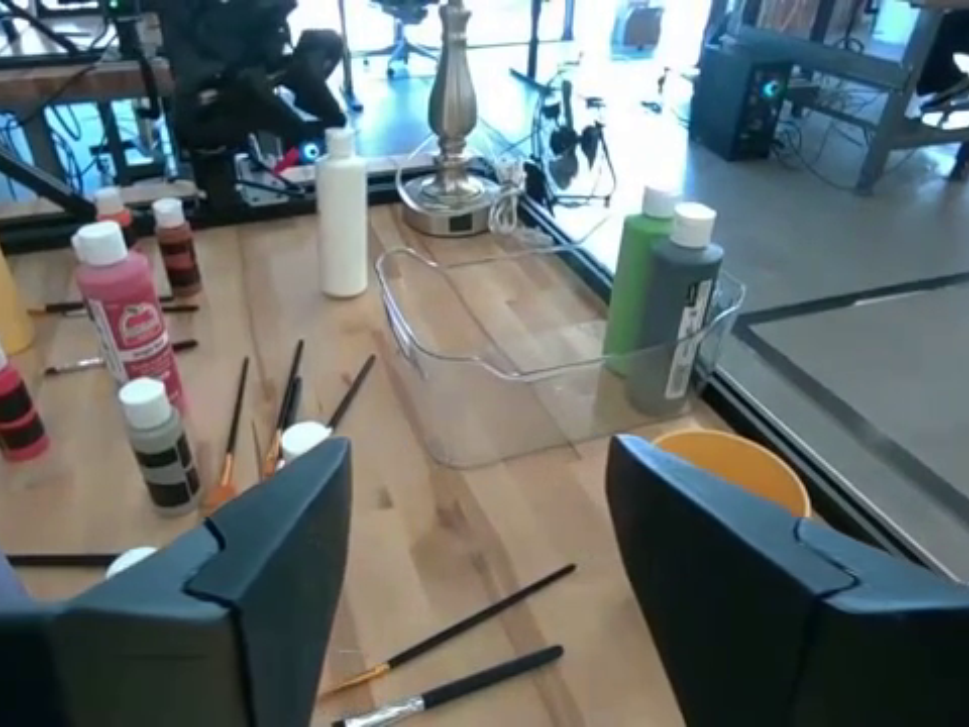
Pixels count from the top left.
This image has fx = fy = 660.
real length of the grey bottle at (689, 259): 16.5 cm
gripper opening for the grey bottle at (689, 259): 4.6 cm
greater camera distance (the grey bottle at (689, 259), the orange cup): The grey bottle
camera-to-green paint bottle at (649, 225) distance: 48.9 cm
